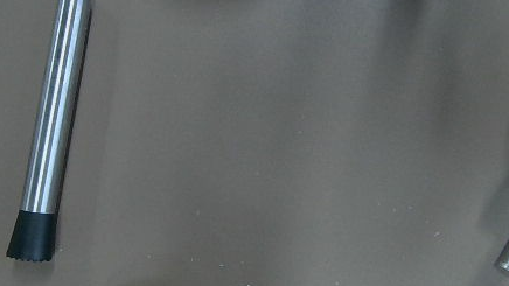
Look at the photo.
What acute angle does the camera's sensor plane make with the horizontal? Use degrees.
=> 7°.
